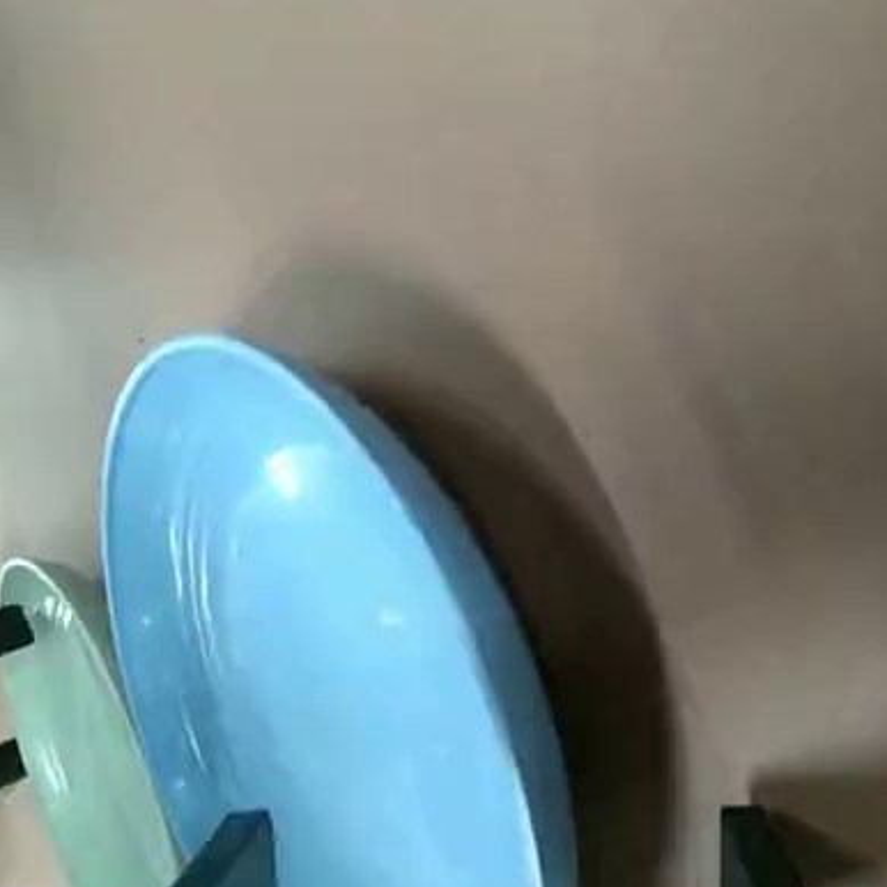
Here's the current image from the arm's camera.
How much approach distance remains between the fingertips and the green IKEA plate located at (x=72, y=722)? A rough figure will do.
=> 8in.
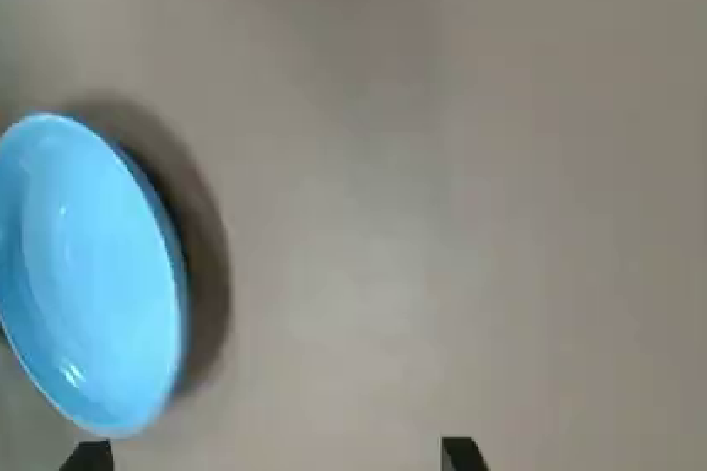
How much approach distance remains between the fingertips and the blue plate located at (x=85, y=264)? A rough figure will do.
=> 10in.
